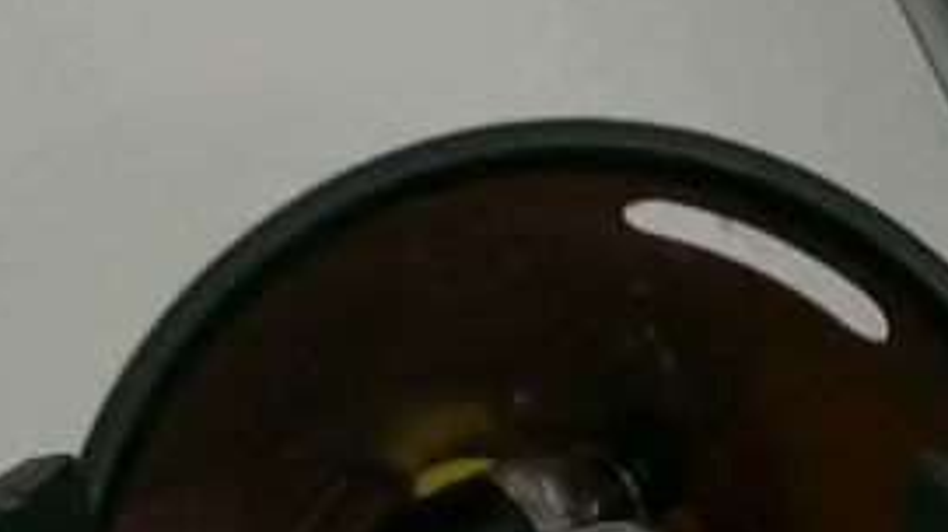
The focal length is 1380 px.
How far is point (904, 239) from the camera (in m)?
0.27
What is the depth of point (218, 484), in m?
0.30
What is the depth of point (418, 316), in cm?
31.7
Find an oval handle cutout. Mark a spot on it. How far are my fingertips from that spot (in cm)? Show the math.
Where the fingertips would meet: pixel (485, 488), depth ~ 14.9 cm
Oval handle cutout: pixel (662, 218), depth ~ 29.0 cm
Forward = object depth - fingertip depth = 29.0 - 14.9 = 14.1 cm
Right of the fingertips ~ 3.6 cm
Down from the fingertips ~ -3.4 cm
Straight-line distance = sqrt(forward**2 + right**2 + down**2) = sqrt(14.1**2 + 3.6**2 + (-3.4)**2) = 14.9 cm
